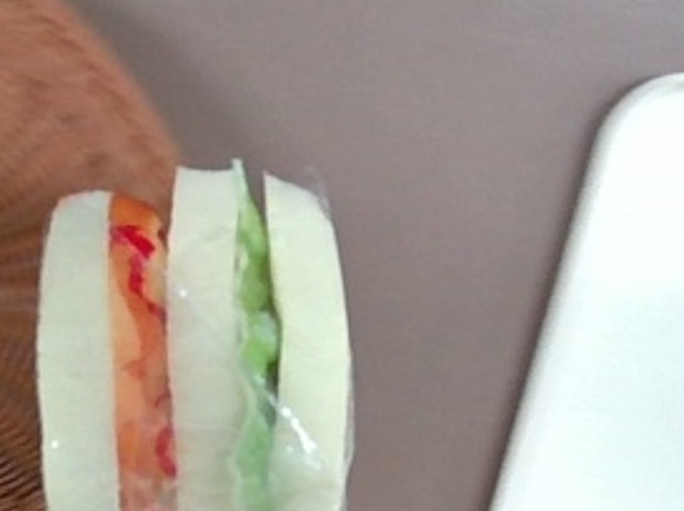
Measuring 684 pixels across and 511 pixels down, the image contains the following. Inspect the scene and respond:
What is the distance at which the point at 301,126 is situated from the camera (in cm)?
42.1

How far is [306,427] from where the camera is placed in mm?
131

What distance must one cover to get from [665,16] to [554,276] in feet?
0.377

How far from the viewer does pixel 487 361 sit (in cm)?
44.0

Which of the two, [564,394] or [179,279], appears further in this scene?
[564,394]

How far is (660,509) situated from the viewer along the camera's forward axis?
1.479 feet

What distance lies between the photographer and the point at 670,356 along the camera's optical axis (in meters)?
0.437

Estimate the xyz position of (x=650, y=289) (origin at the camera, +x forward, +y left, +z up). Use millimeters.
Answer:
(430, -135, -16)

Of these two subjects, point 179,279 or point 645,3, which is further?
point 645,3

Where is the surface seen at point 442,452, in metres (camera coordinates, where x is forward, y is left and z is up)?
(0.449, -0.047, -0.092)

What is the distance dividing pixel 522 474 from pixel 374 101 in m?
0.183

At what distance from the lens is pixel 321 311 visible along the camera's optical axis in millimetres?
138

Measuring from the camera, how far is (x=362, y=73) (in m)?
0.417

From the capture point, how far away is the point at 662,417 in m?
0.442

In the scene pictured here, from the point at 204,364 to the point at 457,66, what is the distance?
0.306 metres

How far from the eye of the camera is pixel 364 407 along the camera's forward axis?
44.5cm

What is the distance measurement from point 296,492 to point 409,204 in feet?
1.002

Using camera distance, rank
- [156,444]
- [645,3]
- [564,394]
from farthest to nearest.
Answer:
[564,394], [645,3], [156,444]

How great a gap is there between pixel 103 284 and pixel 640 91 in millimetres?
325

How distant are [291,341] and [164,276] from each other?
0.83 inches

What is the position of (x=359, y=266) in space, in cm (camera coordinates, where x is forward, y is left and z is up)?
(43.3, -0.8, -0.6)

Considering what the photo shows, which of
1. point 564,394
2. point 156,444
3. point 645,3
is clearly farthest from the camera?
point 564,394

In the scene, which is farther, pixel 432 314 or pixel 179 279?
pixel 432 314
